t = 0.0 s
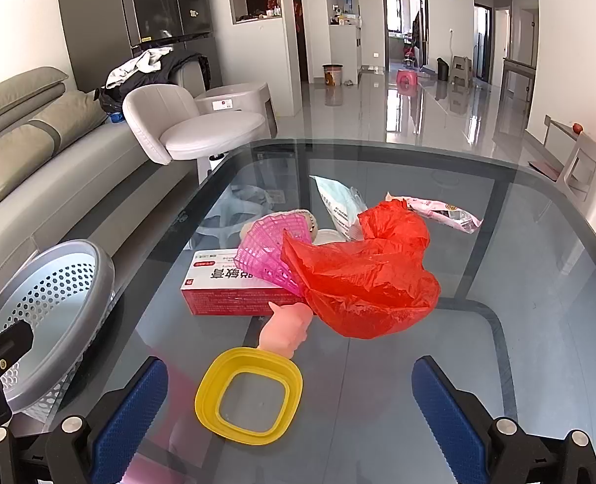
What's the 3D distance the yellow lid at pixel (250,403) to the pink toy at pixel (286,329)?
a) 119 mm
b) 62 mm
b)
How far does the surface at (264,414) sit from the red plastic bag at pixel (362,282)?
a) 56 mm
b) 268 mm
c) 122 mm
c)
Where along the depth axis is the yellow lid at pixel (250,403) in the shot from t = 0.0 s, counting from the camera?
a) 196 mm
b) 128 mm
a)
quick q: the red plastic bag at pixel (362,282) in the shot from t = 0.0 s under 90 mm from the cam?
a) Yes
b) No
b)
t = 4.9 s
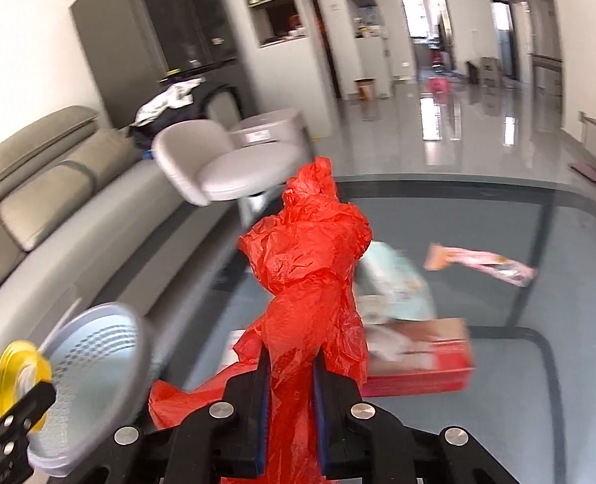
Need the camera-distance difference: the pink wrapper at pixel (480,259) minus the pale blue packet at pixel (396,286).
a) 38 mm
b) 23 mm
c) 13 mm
a)
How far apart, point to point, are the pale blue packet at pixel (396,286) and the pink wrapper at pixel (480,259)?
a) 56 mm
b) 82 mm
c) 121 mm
c)
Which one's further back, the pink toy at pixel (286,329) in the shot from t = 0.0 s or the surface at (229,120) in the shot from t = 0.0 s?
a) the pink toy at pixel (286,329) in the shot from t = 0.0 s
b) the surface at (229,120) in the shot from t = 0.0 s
b)
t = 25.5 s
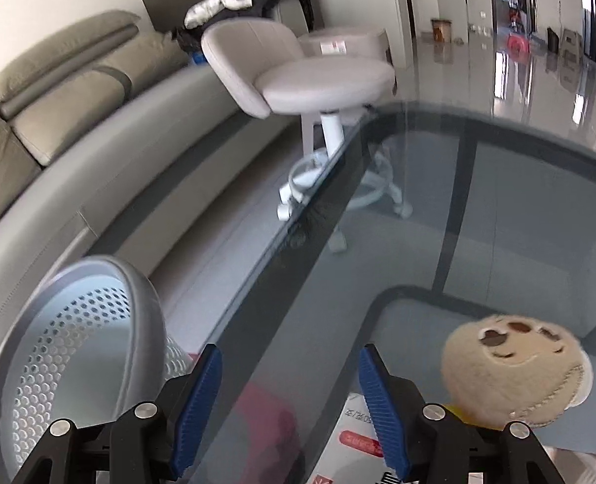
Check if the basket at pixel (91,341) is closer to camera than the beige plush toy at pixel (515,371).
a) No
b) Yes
a)
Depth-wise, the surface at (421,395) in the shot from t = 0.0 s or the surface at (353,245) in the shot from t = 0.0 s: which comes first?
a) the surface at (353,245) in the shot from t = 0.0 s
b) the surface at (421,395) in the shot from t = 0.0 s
b)
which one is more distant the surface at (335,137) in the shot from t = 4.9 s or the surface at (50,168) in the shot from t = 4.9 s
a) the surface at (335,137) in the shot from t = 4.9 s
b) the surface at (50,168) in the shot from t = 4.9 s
a)
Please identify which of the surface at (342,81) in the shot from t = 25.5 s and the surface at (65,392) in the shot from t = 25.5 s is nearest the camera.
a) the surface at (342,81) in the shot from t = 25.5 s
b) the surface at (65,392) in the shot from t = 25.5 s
b)
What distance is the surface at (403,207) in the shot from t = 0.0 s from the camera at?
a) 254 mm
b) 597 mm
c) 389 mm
a)
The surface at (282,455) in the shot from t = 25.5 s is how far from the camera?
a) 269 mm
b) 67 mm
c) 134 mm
c)
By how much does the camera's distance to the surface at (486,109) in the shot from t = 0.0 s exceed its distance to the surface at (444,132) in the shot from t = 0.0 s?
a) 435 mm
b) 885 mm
b)
